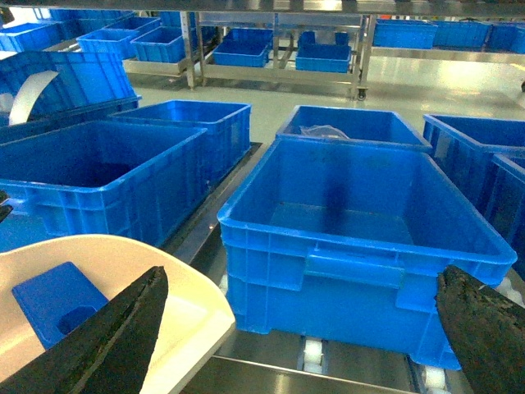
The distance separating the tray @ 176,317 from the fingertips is 21 centimeters.
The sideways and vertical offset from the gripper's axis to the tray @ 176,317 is 9 centimeters to the left and 16 centimeters down.
